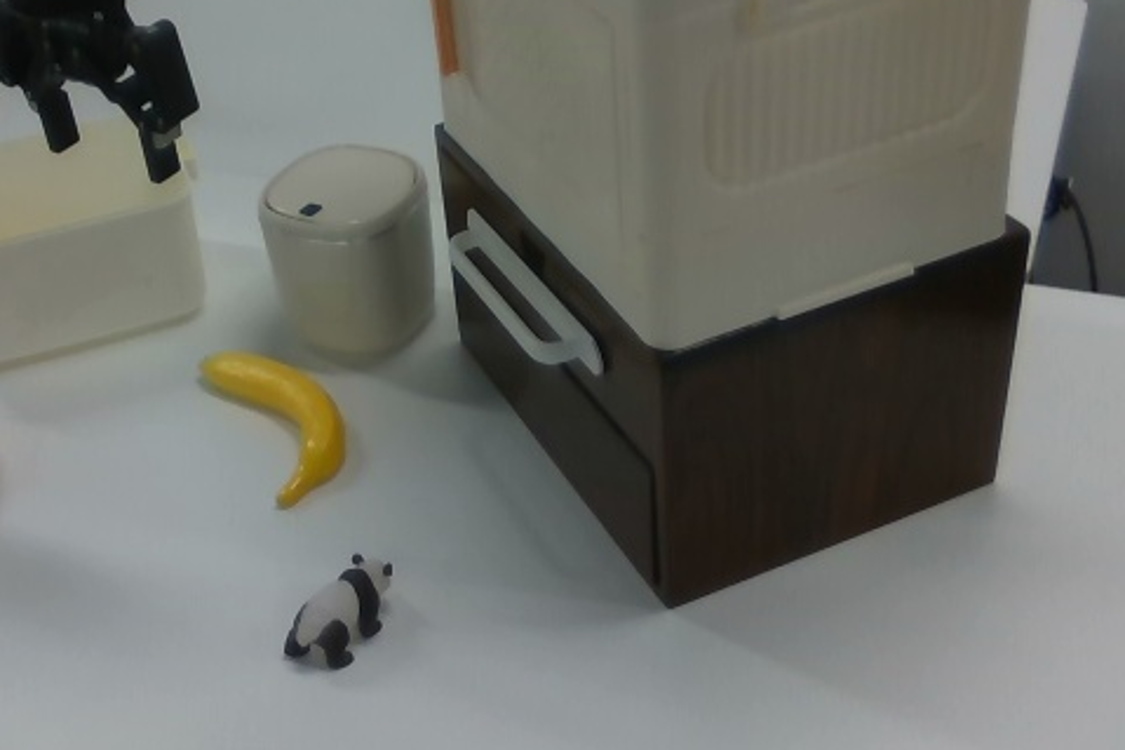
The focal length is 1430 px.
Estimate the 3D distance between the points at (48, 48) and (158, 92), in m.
0.082
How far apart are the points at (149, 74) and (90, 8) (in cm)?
5.0
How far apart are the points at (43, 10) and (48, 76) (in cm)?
7.9
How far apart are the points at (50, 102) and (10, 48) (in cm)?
4.2
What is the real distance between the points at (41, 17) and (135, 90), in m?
0.070
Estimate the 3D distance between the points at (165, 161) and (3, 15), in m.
0.138
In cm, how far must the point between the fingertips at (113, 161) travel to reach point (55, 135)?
4.6
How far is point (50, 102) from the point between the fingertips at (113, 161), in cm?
5.6
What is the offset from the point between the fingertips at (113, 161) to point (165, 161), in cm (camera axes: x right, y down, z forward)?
4.0, 0.3, -4.4
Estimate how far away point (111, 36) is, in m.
0.833
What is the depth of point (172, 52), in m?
0.833
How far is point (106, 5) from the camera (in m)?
0.827
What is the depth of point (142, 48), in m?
0.817
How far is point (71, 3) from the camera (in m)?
0.816
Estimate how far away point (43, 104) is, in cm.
91.3
